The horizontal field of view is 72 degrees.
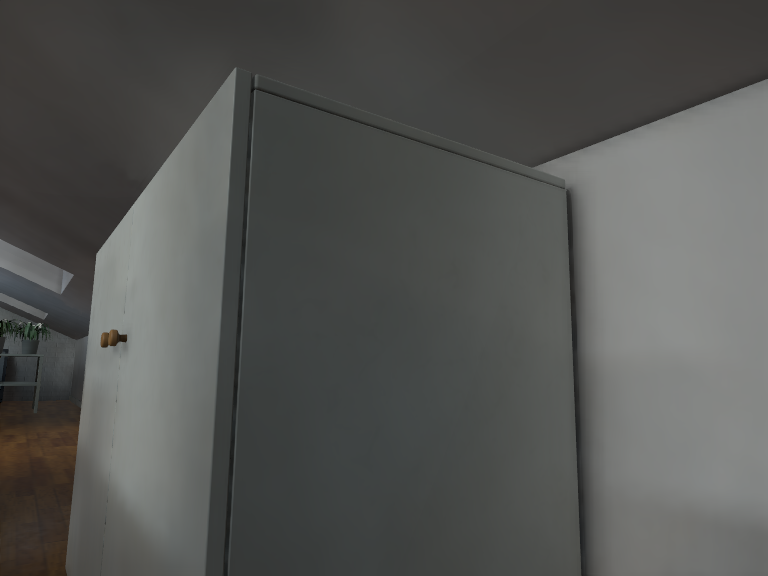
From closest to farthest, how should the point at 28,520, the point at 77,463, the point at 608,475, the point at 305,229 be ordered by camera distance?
the point at 305,229, the point at 608,475, the point at 77,463, the point at 28,520

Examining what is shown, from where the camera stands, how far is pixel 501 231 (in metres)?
0.713

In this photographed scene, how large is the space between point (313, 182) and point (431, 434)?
0.312m

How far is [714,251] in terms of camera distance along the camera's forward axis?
2.114 ft

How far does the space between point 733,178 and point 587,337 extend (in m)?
0.277

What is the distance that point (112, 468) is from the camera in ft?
2.873

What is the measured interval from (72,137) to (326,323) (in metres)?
1.273

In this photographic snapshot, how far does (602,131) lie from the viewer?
77.2 cm

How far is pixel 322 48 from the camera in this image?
81.9 cm

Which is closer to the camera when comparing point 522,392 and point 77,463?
point 522,392

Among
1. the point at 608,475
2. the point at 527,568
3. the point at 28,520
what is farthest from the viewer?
the point at 28,520

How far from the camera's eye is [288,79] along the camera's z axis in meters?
0.912

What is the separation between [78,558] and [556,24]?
52.09 inches

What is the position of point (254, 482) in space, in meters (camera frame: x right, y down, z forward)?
(-0.119, 0.178, 0.482)

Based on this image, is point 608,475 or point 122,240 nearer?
point 608,475

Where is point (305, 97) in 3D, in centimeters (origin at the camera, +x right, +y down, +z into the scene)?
(-8.4, -20.3, 56.1)

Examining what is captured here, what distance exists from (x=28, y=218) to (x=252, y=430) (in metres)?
2.443

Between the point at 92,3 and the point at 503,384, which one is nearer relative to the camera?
the point at 503,384

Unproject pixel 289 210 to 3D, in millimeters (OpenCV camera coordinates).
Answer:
(-96, -79, 534)

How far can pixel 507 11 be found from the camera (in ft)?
2.146

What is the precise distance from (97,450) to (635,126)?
111.1cm

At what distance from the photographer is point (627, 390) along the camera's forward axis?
71.8 centimetres

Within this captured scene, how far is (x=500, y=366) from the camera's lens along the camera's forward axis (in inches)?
26.83
